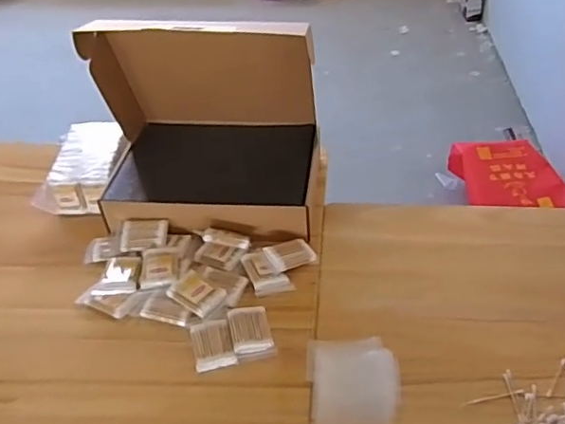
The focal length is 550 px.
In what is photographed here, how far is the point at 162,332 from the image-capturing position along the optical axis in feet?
2.676

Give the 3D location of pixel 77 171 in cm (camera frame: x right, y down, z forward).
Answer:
(-35.8, -7.3, 100.9)

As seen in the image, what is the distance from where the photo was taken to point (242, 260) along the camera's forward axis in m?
0.901

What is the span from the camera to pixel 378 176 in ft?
6.077

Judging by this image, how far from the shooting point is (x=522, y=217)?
3.241 ft

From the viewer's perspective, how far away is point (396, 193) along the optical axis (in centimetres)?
181.7

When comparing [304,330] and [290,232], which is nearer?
[304,330]

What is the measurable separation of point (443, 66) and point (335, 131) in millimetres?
687

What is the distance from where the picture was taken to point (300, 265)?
2.977ft

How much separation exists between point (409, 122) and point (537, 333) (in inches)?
50.35

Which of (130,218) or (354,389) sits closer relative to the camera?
(354,389)

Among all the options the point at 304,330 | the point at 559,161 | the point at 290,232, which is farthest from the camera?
the point at 559,161

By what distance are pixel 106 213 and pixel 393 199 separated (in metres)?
1.098

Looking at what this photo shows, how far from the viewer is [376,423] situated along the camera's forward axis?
697mm

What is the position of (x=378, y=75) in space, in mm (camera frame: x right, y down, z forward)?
(405, -563, 2242)

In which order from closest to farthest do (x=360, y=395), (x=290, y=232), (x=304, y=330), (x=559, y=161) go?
1. (x=360, y=395)
2. (x=304, y=330)
3. (x=290, y=232)
4. (x=559, y=161)

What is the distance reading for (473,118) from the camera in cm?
198.2

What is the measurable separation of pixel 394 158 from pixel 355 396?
1.256 meters

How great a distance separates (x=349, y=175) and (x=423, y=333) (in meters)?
1.079

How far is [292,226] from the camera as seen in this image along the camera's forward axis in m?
0.929

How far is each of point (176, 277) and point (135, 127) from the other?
1.093 feet

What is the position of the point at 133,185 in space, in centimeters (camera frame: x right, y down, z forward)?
(-25.0, -4.6, 96.5)
